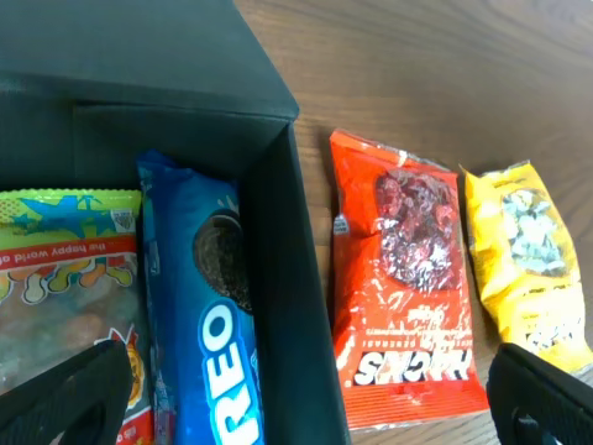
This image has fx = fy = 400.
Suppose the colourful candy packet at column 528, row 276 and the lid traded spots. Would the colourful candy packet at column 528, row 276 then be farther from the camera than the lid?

No.

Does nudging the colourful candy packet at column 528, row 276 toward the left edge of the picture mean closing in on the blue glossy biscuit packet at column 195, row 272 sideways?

Yes.

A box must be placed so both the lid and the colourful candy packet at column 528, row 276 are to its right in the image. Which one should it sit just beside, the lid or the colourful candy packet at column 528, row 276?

The lid.

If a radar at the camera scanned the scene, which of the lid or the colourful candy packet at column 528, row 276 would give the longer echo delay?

The colourful candy packet.

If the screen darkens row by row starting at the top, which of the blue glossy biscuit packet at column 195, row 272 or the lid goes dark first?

The lid.

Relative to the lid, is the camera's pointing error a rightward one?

Yes.

